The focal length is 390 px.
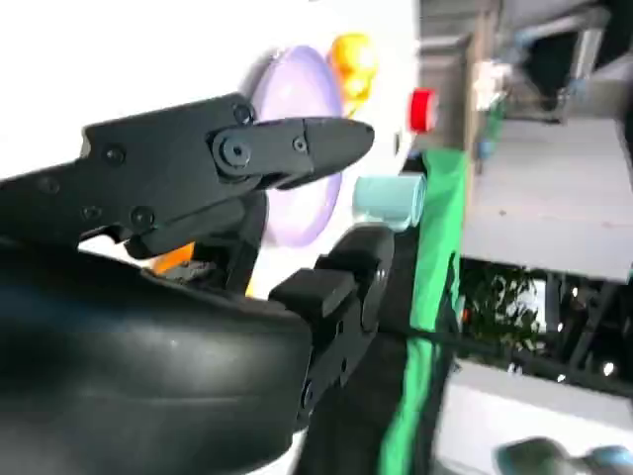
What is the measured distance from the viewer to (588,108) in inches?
113.85

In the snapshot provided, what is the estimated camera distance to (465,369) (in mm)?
2375

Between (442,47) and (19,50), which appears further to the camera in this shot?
(442,47)

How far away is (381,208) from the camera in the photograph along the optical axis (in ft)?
1.92

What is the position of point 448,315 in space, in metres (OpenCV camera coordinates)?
(0.451, 0.255, 1.326)

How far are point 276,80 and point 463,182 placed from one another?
37.74 inches

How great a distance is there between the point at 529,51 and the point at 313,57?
2.30 metres

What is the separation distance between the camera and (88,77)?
0.19 meters

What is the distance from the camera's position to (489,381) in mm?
2249

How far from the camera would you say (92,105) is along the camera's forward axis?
19.5 cm

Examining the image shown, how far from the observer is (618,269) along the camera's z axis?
2.40m

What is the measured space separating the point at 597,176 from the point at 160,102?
2.97m

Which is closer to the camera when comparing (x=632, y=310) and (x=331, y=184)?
(x=331, y=184)

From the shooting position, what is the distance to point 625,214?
227.8 centimetres

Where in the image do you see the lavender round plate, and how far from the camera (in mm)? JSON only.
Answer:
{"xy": [301, 91], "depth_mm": 383}

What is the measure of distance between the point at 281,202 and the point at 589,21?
2.31m

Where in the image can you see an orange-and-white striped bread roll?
[174,256]

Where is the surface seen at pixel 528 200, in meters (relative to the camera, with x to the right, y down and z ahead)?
(1.354, -0.259, 2.461)
